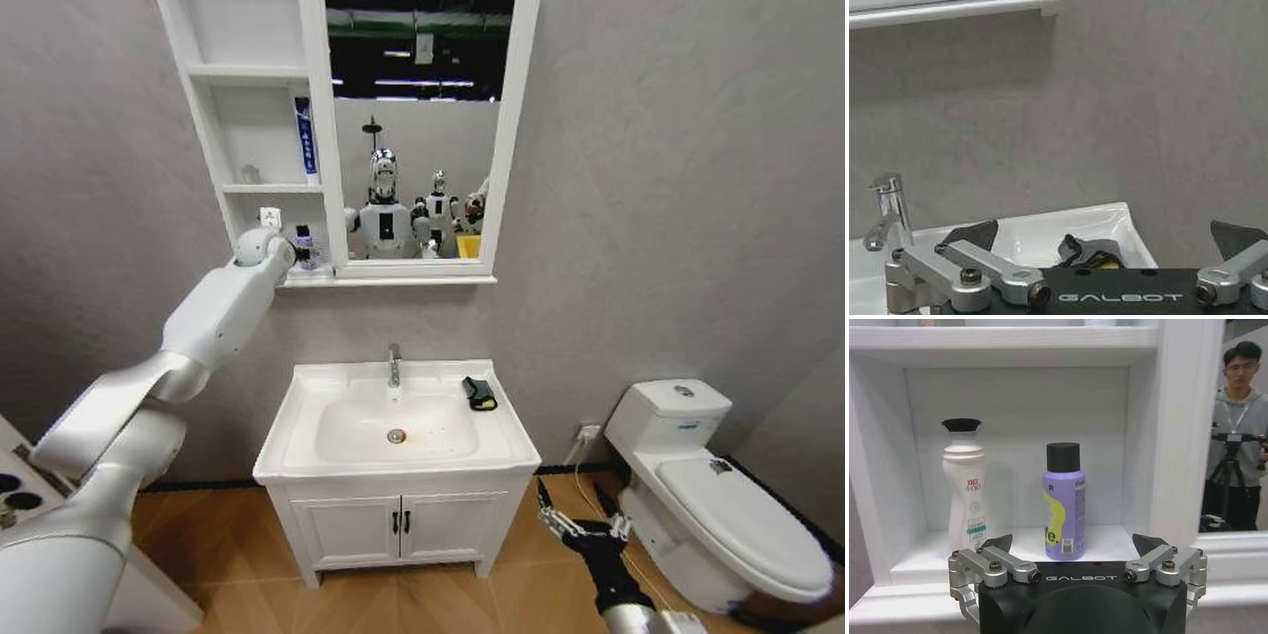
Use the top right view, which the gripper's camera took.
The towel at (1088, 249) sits 69.4 centimeters from the camera.
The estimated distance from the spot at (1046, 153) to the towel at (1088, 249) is 22.9 centimeters.
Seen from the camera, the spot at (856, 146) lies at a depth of 83.7 centimeters.
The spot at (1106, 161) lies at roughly 86.4 centimeters from the camera.
